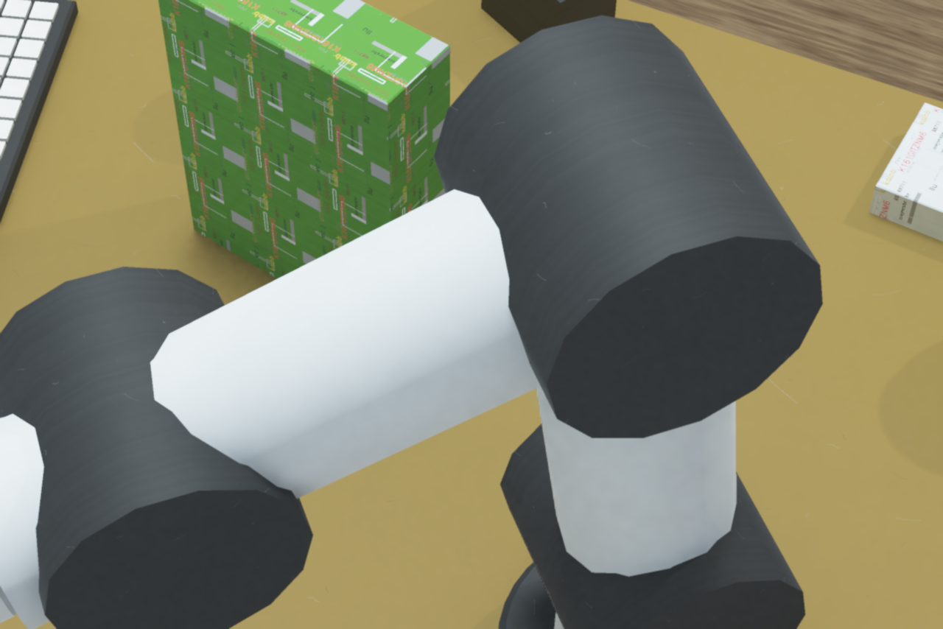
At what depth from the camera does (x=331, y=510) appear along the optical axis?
105.4 centimetres

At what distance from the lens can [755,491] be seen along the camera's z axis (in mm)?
1065

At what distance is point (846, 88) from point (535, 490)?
0.505m

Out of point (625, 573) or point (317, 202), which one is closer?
point (625, 573)

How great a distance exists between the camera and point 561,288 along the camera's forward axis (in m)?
0.644

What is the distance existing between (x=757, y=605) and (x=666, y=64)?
0.915ft

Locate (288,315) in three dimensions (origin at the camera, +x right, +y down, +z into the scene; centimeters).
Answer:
(-6.9, 0.0, 70.9)

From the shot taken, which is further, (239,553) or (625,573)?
(625,573)

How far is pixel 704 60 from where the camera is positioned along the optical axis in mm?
1287

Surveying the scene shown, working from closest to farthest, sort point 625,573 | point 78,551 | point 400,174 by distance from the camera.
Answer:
point 78,551 → point 625,573 → point 400,174

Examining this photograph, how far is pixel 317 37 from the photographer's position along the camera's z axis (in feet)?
3.280

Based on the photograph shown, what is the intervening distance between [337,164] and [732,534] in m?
0.323

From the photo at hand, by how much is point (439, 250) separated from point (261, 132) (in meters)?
0.397

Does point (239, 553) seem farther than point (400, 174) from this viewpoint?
No

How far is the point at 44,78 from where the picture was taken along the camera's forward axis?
4.102 feet

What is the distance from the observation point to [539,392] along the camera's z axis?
77.1 centimetres

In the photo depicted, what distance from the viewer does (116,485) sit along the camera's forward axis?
0.701 m

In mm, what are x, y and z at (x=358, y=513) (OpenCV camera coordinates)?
(-63, 111, 1053)

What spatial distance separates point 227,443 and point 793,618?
0.303 meters

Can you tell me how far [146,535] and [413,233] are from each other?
152 millimetres

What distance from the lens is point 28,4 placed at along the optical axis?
1.290m

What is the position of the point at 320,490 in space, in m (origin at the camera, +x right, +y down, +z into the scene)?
(-0.085, 0.099, 1.062)

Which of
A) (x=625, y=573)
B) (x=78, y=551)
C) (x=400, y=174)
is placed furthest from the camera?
(x=400, y=174)
